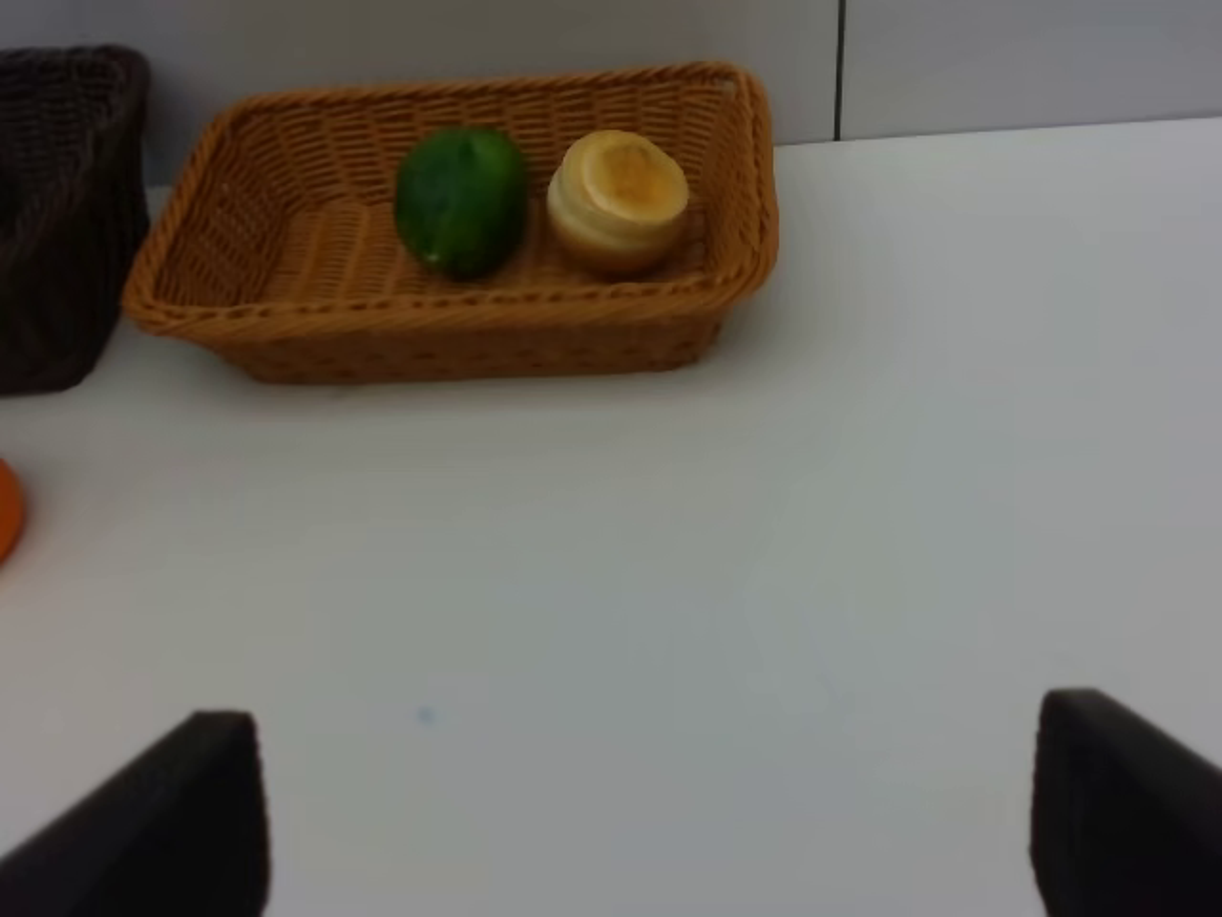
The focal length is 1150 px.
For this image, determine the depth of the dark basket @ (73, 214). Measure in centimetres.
That's 53.3 cm.
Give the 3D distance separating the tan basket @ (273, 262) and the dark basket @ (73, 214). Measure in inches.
About 4.3 in apart.
